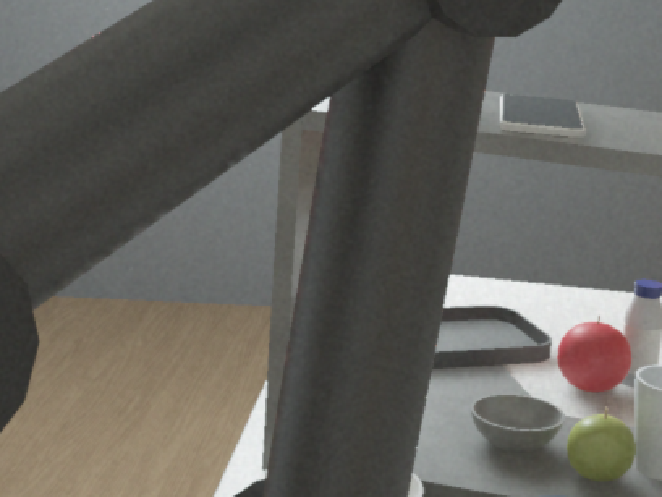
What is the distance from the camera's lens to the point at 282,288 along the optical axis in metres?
1.233

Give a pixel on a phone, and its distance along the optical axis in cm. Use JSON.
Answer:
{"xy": [541, 117], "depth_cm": 118.7}

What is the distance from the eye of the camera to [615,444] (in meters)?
1.231

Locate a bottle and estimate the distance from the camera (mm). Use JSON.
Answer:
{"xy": [645, 327], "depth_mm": 1524}

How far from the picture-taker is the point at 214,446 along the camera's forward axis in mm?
2871

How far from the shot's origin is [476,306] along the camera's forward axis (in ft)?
5.643

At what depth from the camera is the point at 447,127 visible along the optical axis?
0.706 meters

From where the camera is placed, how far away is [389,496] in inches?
29.61

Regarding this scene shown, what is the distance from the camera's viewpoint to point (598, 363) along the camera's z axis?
4.865ft

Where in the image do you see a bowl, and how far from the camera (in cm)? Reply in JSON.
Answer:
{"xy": [517, 416], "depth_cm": 135.9}
